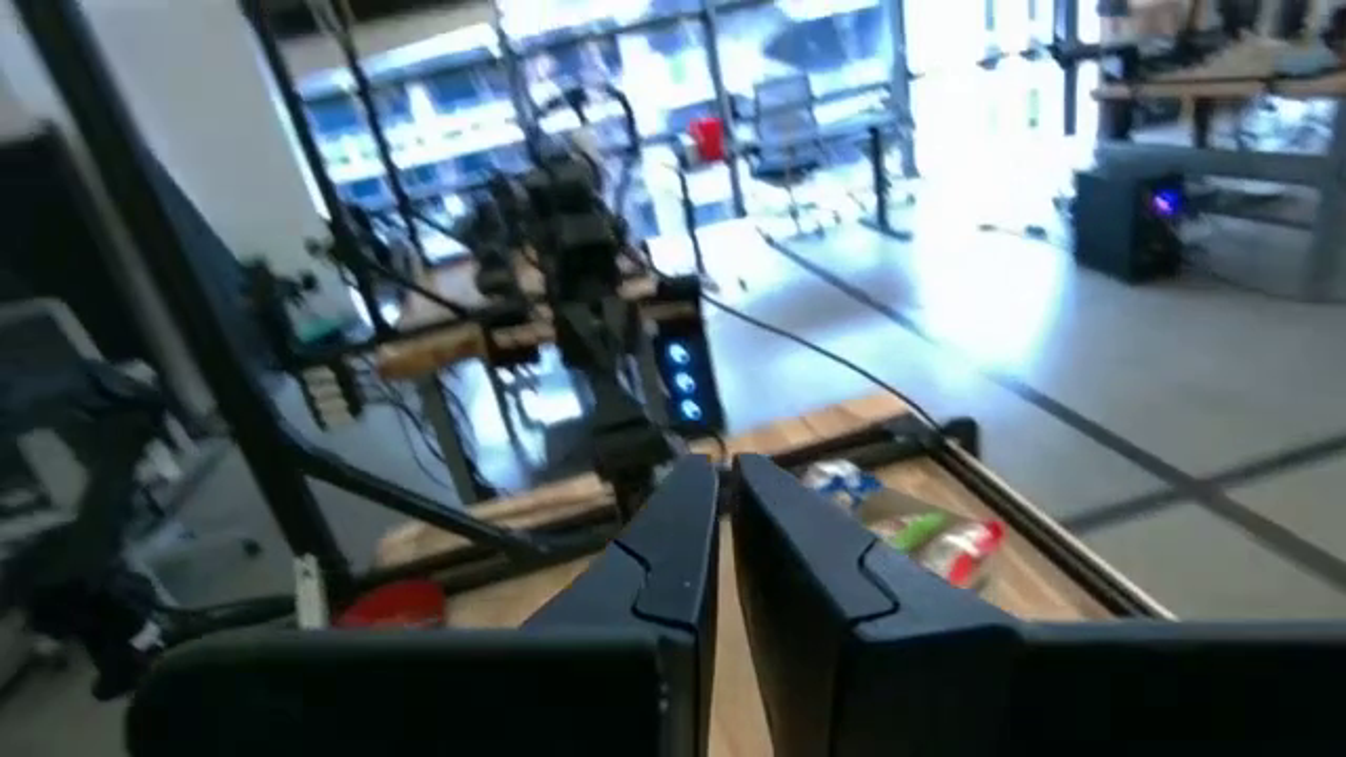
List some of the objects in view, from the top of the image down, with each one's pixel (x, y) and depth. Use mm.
- red bucket: [707, 133]; 4746 mm
- gray office chair: [787, 148]; 5002 mm
- black computer tower: [1126, 228]; 3201 mm
- wooden table: [423, 356]; 1743 mm
- green snack packet: [918, 530]; 604 mm
- wooden table: [1025, 583]; 643 mm
- red bucket: [417, 604]; 716 mm

